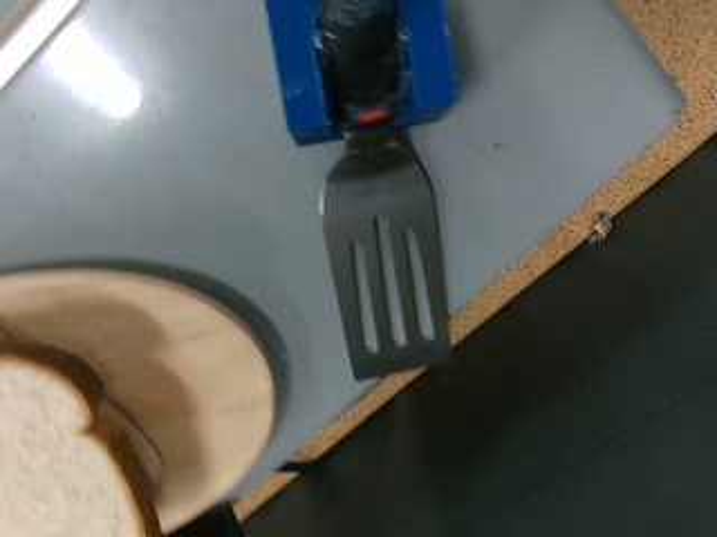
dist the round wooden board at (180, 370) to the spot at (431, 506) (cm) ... 25.0
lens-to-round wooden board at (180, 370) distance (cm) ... 25.1
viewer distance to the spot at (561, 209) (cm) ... 26.3
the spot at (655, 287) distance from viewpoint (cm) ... 44.3
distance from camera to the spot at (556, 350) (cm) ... 46.6
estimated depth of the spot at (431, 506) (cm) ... 44.3
